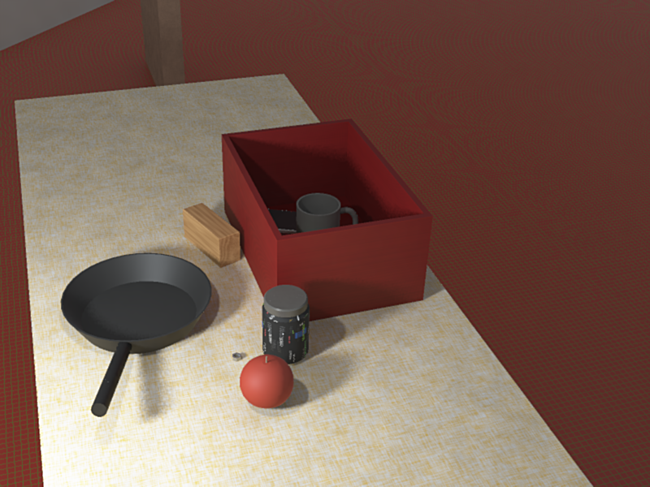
does the pan at pixel x=134, y=308 exceed 2.6 m in distance from the camera
Yes or no? No
Ranking pixel x=625, y=454 and the jar at pixel x=286, y=323 by distance from the camera, which comes out farther? Pixel x=625, y=454
Taking depth into account, what's the distance between the block at pixel x=211, y=234 and pixel x=125, y=359? 0.3 m
